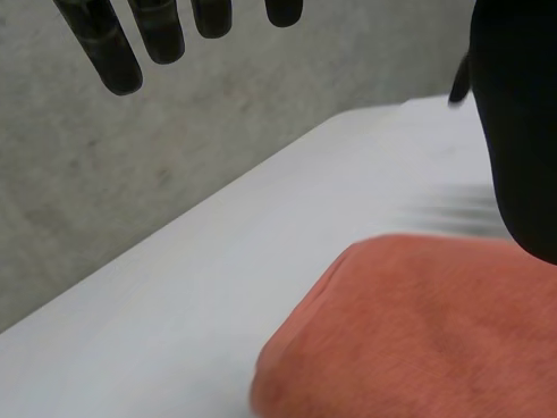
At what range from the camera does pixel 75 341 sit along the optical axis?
499 mm

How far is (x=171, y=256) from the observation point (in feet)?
2.01

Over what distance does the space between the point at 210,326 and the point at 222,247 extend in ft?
0.54

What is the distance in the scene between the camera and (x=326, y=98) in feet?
3.16

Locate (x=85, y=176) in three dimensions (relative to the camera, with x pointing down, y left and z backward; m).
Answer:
(-0.048, 0.281, -0.658)

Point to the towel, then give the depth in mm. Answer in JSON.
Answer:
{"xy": [479, 359], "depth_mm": 244}

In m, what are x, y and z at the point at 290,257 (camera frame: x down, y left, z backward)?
(0.051, -0.014, -0.481)

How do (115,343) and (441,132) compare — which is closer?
(115,343)

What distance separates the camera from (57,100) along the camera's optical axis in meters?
0.62

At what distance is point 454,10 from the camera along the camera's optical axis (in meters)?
1.27

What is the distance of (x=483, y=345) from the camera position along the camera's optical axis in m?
0.25

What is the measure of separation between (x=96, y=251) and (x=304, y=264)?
1.212 feet

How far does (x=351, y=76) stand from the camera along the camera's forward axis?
1010 millimetres

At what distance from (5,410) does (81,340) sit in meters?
0.09

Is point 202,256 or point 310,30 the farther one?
point 310,30

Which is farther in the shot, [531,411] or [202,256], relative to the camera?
[202,256]

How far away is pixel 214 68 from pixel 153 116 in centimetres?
14.7

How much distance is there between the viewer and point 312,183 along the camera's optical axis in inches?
25.65
